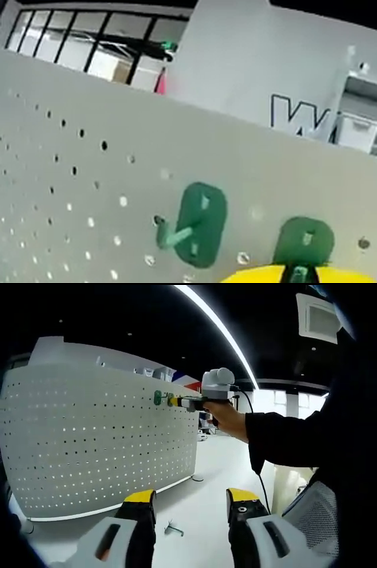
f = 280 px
- What's nearer the camera in this picture, the white perforated metal panel at pixel column 64, row 179 or the green plastic hook at pixel column 302, row 247?
- The green plastic hook.
- What depth does the camera see the spot at column 258, row 64 at in centimeters?
- About 255.2 centimetres.
- Using depth, how far is the white perforated metal panel at pixel column 64, row 179 from the green plastic hook at pixel column 302, row 247 in centimeters?
- About 16.5 centimetres.
- How far does the camera sit from the spot at column 194, row 113 in centimeters?
- About 14.7 centimetres.
